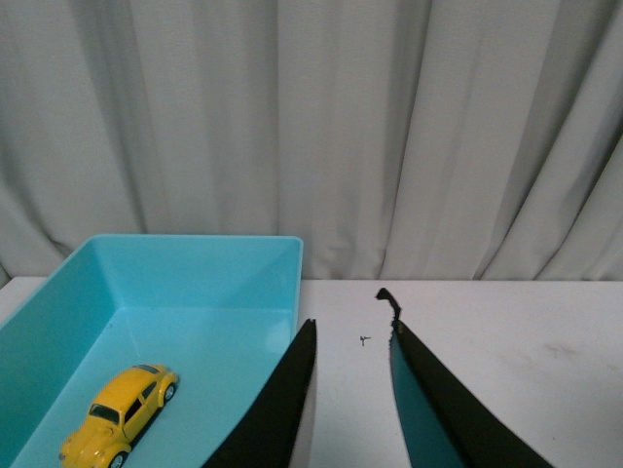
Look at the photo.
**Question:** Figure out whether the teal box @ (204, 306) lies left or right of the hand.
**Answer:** left

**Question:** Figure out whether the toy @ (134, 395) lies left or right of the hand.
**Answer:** left

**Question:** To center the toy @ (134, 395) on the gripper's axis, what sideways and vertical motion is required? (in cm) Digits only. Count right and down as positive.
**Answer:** -15.6, 20.5

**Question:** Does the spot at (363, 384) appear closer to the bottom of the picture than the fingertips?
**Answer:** yes

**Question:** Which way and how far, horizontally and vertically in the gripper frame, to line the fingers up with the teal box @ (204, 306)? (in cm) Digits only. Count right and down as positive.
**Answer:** -14.0, 24.3

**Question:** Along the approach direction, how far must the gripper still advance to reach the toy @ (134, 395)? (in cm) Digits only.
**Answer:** 13.8

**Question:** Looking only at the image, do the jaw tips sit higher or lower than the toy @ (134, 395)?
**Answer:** higher

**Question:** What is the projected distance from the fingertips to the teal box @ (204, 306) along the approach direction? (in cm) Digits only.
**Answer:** 29.8

